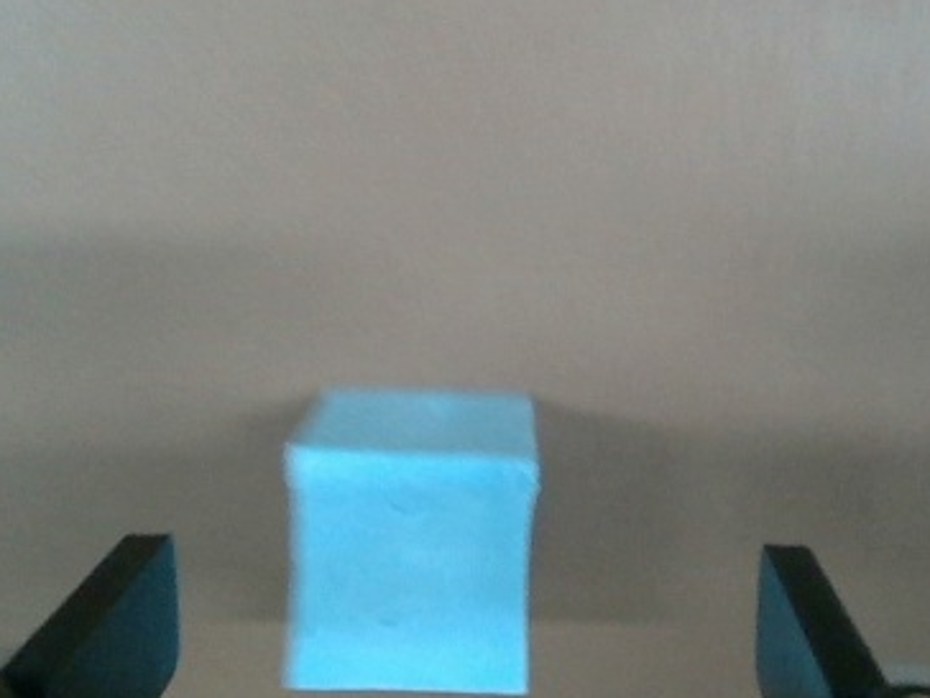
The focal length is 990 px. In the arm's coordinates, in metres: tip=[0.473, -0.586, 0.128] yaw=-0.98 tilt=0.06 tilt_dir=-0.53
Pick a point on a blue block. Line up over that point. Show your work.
Blue block: pixel (410, 540)
Spot straight below the gripper: (473, 465)
Error right in the image: about -0.015 m
Error up in the image: about -0.017 m
Image right, in the arm's axes = (cos(yaw), sin(yaw)) = (cos(-0.98), sin(-0.98)) = (0.557, -0.830)
Image up, in the arm's axes = (-sin(yaw), cos(yaw)) = (0.830, 0.557)
Move = error right * image right + error up * image up = -0.015 * (0.557, -0.830) + (-0.017) * (0.830, 0.557) = (-0.022, 0.003) m
Target = tip + move = (0.473, -0.586) + (-0.022, 0.003) = (0.451, -0.583) m
Distance to move = sqrt((-0.022)^2 + 0.003^2) = 0.022 m
Lined up before the move (within 0.02 m)? 0.022 >= 0.02, so no
